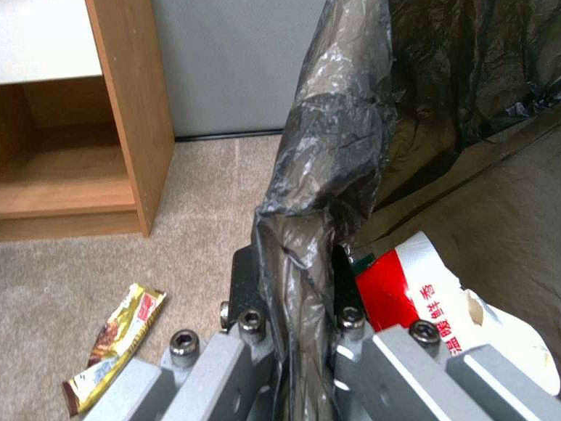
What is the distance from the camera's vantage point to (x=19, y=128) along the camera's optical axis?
0.748 meters

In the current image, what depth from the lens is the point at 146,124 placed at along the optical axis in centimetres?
65.0

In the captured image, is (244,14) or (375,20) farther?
(244,14)

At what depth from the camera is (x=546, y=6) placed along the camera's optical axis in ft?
0.631

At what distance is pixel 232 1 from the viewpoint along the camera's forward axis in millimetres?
691

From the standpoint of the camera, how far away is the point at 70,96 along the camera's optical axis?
2.551 ft

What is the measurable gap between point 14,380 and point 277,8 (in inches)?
25.62

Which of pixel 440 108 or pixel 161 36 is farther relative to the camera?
pixel 161 36

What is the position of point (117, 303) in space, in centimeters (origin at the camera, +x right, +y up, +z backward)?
(-26.5, -11.3, -56.0)

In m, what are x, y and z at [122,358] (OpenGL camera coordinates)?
(-0.222, -0.156, -0.484)

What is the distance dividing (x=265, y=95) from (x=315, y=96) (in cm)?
70.0

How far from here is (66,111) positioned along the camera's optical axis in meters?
0.792

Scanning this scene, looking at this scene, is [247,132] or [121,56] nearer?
[121,56]

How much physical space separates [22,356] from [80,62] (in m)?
0.337

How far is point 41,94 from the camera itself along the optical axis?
2.527 ft

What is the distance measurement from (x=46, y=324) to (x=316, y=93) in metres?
0.585

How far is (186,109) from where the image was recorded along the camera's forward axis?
808 millimetres

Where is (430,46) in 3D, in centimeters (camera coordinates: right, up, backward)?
(7.7, 6.4, -19.0)

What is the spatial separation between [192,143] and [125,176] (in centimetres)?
18.5

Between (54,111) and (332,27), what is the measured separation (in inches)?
34.11

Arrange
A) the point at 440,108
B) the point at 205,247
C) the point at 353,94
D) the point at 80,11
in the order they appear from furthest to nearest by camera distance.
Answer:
the point at 205,247 → the point at 80,11 → the point at 440,108 → the point at 353,94

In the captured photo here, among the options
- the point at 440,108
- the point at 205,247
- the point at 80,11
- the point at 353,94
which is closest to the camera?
the point at 353,94

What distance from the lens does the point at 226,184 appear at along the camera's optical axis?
2.403ft
